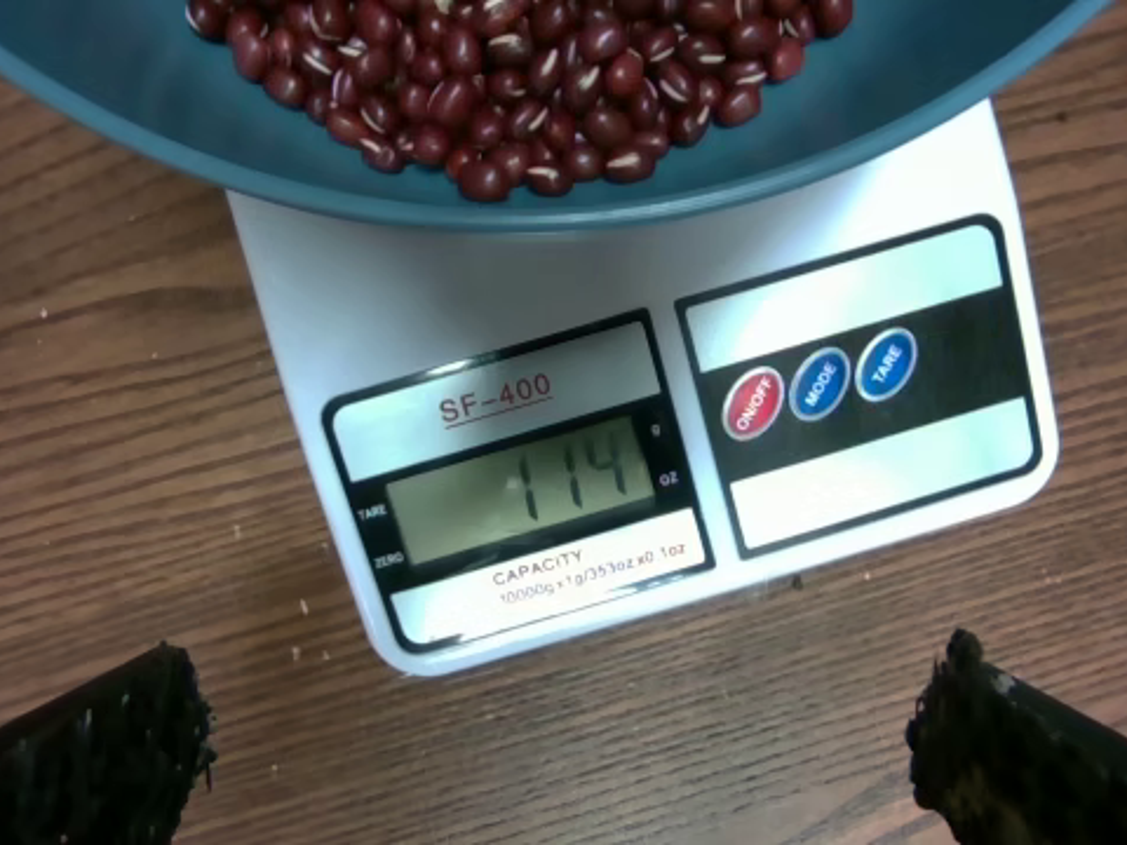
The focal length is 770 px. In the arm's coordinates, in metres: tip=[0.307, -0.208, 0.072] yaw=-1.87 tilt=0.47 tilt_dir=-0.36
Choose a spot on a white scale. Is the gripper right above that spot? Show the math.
White scale: at (639, 414)
Going straight down, the gripper lands at: (564, 589)
Error right in the picture ≈ 0.015 m
Error up in the picture ≈ 0.037 m
Picture right, in the arm's axes = (cos(yaw), sin(yaw)) = (cos(-1.87), sin(-1.87)) = (-0.295, -0.956)
Picture up, in the arm's axes = (-sin(yaw), cos(yaw)) = (0.956, -0.295)
Move = error right × picture right + error up × picture up = 0.015 × (-0.295, -0.956) + 0.037 × (0.956, -0.295) = (0.031, -0.025) m
New position = tip + move = (0.307, -0.208) + (0.031, -0.025) = (0.338, -0.233) m
Length of the move = √(0.031² + (-0.025)²) = 0.040 m
Lined up (within 0.02 m)? 0.040 ≥ 0.02, so no
